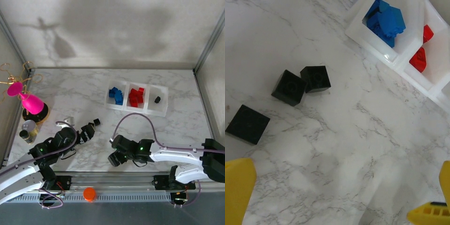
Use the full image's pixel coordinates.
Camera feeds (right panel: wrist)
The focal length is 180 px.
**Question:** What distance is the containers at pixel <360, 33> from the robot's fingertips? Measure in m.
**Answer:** 0.26

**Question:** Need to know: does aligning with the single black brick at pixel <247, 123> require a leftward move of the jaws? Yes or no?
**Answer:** yes

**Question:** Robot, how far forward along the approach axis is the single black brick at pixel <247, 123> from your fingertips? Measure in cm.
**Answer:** 9

